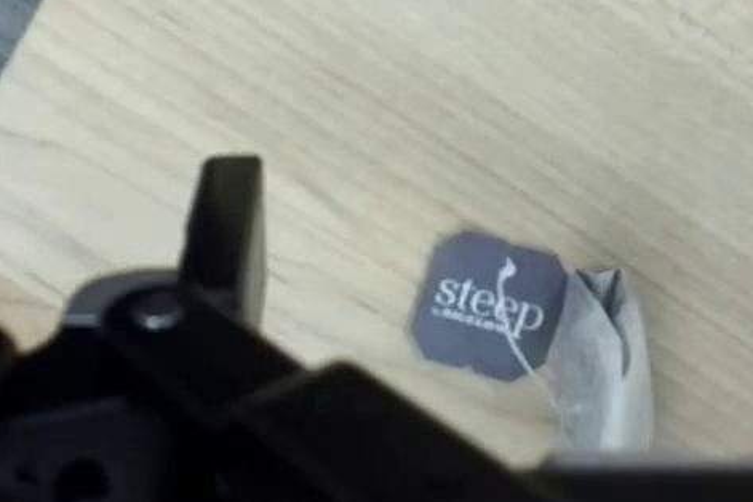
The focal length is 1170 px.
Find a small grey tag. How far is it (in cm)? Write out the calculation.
Position in the image: (459, 310)
Endpoints: (470, 368), (507, 244)
Apparent size = √((507 − 470)² + (368 − 244)²) = 129 px
Physical size ≈ 2.6 cm
Distance = focal length × physical size ÷ apparent size = 1170 × 2.6 ÷ 129 = 23.6 cm
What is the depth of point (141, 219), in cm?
23.3
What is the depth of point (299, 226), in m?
0.232
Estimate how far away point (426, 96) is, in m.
0.225
